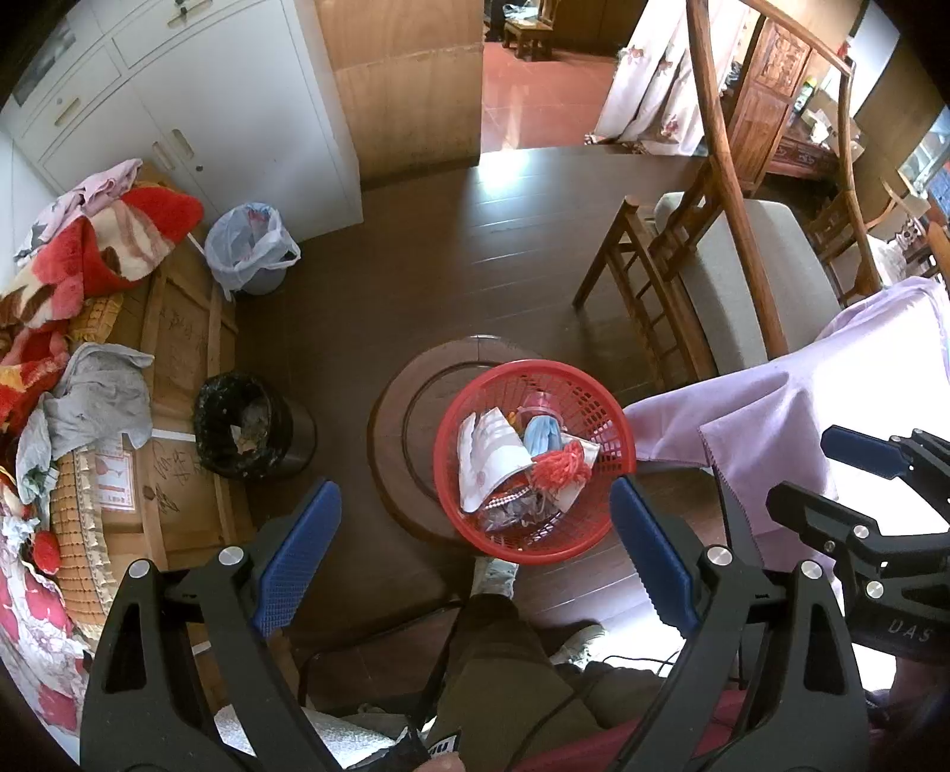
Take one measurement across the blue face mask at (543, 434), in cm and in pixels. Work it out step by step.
True size ≈ 4.2 cm
Opposite edges: (523, 441), (560, 429)
Apparent size = √((560 - 523)² + (441 - 429)²) = 39 px
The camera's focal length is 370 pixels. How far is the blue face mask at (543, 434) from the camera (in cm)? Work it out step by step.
Depth = focal length × true size / apparent size = 370 × 4.2 / 39 = 39.8 cm
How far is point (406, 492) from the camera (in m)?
0.50
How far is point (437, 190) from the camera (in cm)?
120.1
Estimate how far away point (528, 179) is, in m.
1.25
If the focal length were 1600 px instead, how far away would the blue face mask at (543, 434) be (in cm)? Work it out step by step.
Depth = focal length × true size / apparent size = 1600 × 4.2 / 39 = 172.3 cm
